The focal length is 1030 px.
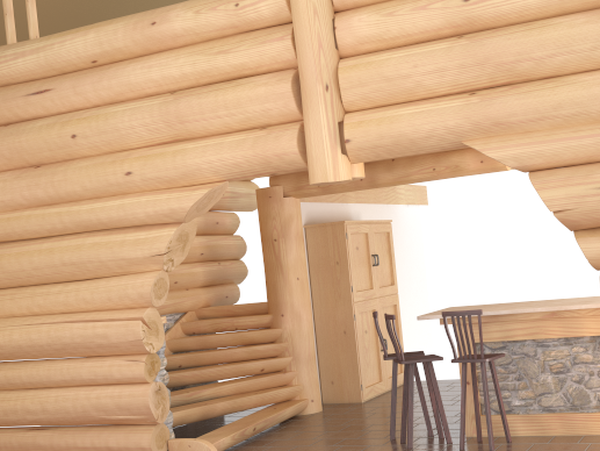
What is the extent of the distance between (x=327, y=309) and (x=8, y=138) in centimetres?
500

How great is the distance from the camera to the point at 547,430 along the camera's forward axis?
10048 millimetres

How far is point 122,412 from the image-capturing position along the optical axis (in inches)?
397

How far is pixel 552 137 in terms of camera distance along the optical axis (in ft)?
27.6

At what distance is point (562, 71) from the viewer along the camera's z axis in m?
8.44

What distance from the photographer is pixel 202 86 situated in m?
9.85

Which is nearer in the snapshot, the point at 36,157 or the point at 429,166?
the point at 36,157

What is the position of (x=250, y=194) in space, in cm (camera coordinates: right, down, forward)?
(-73, -44, 1496)

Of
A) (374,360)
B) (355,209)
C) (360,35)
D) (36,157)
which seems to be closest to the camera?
(360,35)

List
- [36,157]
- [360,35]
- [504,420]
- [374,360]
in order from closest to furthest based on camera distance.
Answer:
[360,35]
[504,420]
[36,157]
[374,360]

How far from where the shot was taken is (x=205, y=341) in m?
12.8

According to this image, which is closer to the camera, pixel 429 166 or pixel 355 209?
pixel 429 166

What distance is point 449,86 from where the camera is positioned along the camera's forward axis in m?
8.79

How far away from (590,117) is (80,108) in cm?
502

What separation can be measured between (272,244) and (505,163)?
16.3 feet

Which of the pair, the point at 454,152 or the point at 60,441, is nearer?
the point at 60,441

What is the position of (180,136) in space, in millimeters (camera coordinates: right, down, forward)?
(-1150, -850, 9905)

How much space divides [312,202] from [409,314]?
158 inches

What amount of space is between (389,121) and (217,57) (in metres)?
1.83

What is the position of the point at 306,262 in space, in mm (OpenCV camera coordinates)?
(91, 492, 13803)

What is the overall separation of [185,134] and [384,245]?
18.8ft

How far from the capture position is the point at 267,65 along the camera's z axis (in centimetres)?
954

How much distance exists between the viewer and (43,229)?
10.6 m
